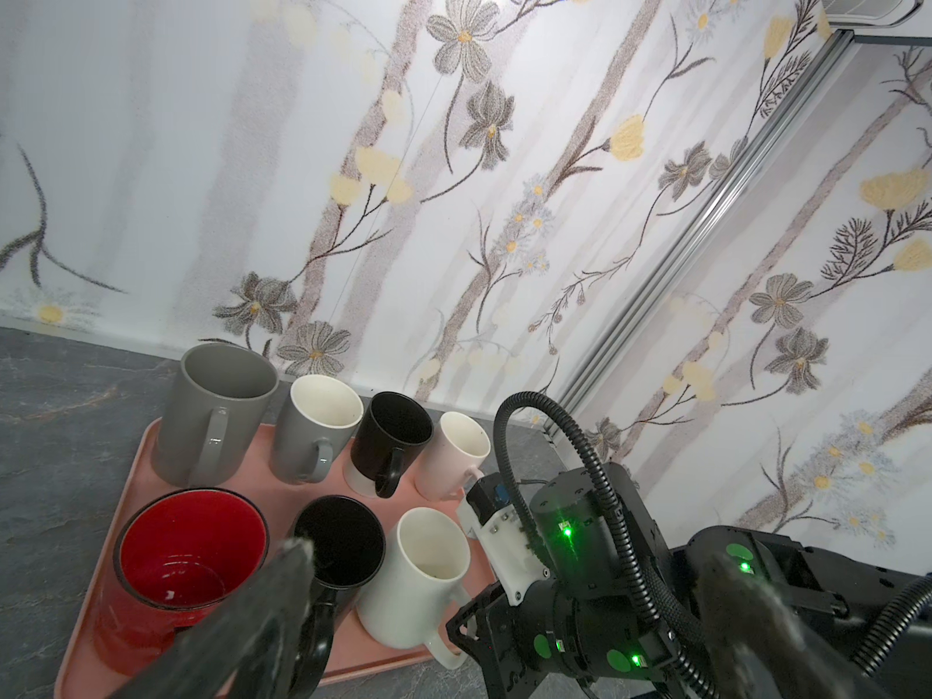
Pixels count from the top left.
Query: which direction should the gripper slide sideways so it gets farther from the pink mug near (453, 455)?
1) left 2) right
Result: 2
Query: What depth direction, closer to the camera or farther from it, takes the handle near (212, 447) to the pink mug near (453, 455)?
1) closer 2) farther
Result: 2
Query: With the pink tray near (360, 656) as the goal, is the required motion of the handle near (212, 447) to the left or to the right in the image?
1) left 2) right
Result: 2
Query: On screen, must the handle near (212, 447) move down or up to reach the pink tray near (360, 656)?
1) down 2) up
Result: 1
